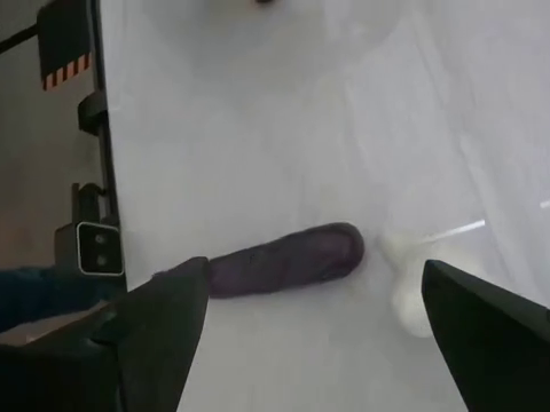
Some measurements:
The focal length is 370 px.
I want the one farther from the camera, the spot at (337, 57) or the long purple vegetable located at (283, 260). spot at (337, 57)
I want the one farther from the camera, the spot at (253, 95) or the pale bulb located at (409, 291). spot at (253, 95)
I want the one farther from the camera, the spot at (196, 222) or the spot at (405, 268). spot at (196, 222)
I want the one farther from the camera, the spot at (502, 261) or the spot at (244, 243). spot at (244, 243)
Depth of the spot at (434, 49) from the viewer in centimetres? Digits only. 26.6
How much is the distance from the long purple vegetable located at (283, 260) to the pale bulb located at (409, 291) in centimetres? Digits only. 8.5
